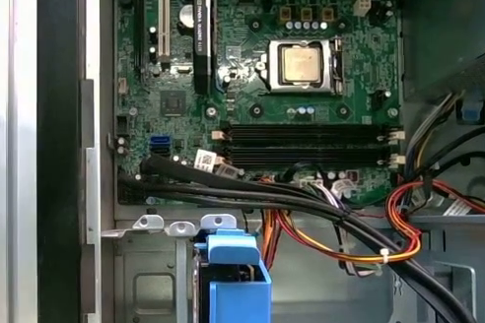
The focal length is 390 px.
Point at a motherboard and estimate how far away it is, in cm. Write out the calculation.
Location: (253, 77)
Edge pixels: (115, 90), (398, 90)
Apparent size = 398 − 115 = 283 px
True size ≈ 24.6 cm
Distance from the camera = focal length × true size / apparent size = 390 × 24.6 / 283 = 33.9 cm
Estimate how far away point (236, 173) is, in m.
0.272
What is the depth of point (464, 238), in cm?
26.0
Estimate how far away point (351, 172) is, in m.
0.329
